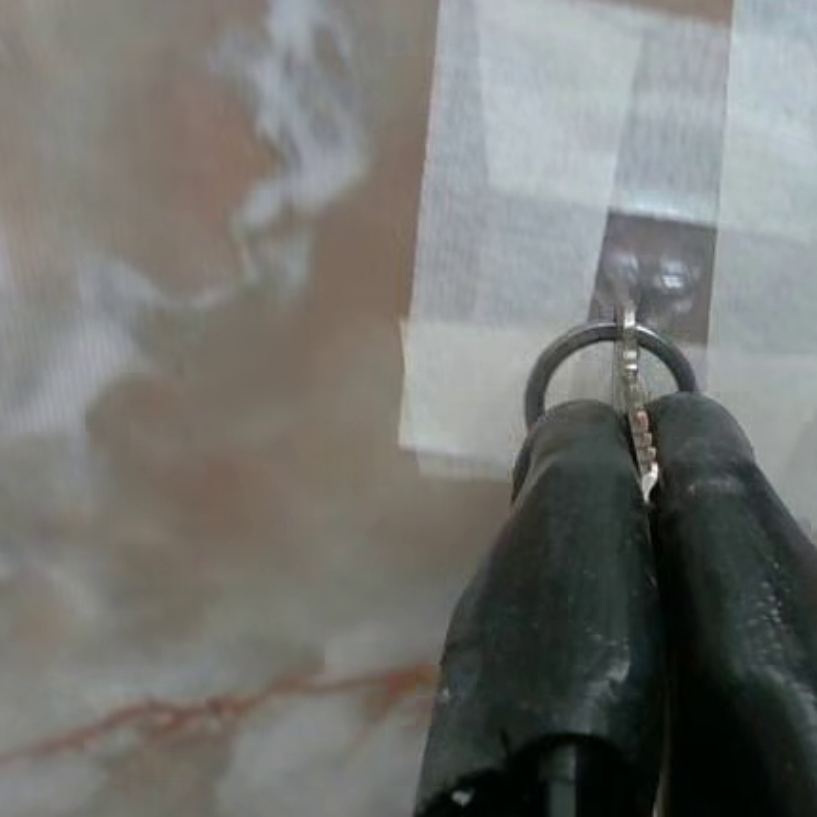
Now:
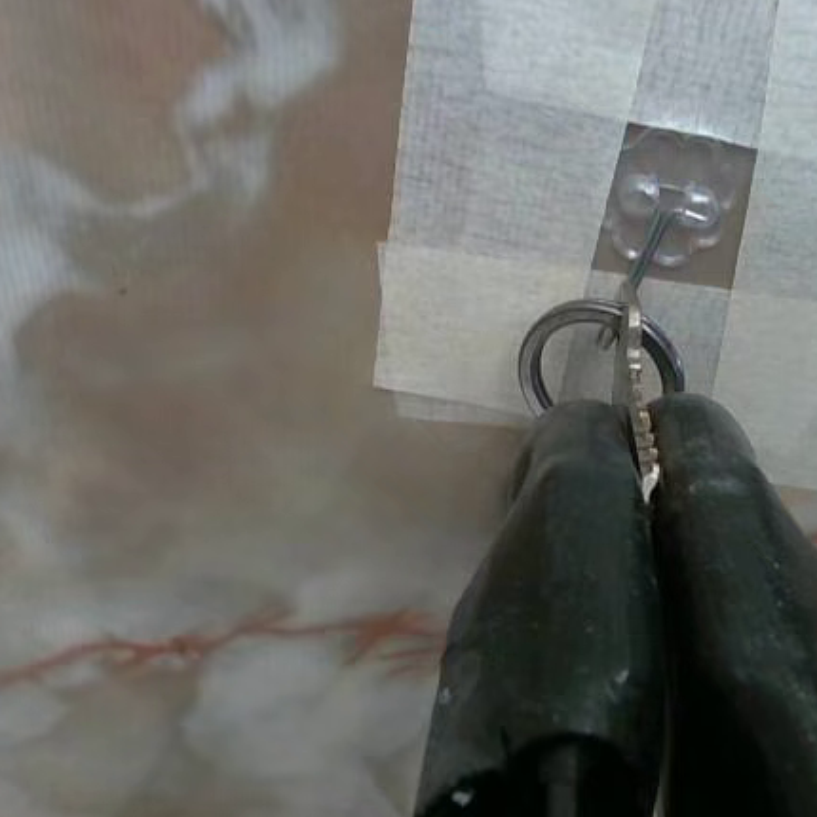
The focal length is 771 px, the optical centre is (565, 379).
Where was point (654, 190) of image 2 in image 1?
[635, 266]
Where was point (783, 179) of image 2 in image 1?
[742, 250]
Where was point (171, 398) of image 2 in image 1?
[219, 466]
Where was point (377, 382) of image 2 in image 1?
[401, 444]
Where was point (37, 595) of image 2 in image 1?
[87, 661]
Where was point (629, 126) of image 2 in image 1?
[610, 214]
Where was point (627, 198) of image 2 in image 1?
[613, 274]
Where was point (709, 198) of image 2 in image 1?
[681, 270]
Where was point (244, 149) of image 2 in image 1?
[289, 247]
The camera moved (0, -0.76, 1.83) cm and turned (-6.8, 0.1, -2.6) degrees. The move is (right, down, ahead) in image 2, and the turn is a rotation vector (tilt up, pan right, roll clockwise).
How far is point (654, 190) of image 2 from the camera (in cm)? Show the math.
Same point in image 1: (635, 266)
Lens distortion: small
Without the rotation = (635, 266) rotated by (6.8, -0.1, 2.6) degrees = (643, 174)
Parallax in y = 174 - 190 = -16 px
Pixels from centre = 174 - 379 = -205 px
Depth = (focal length × move down - pixels from centre × move ahead) / parallax = (771 × (-0.76) - (-205) × 1.83) / (-16) = (-585.96 - (-375.15)) / (-16) = -210.81 / (-16) = 13.2 cm
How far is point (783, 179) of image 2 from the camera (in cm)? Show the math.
Same point in image 1: (742, 250)
Lens distortion: small
Without the rotation = (742, 250) rotated by (6.8, -0.1, 2.6) degrees = (753, 162)
Parallax in x = 753 - 783 = -30 px
Pixels from centre = 753 - 565 = 188 px
Depth = (focal length × move right - pixels from centre × move ahead) / parallax = (771 × 0 - 188 × 1.83) / (-30) = (0 - 344.04) / (-30) = -344.04 / (-30) = 11.5 cm
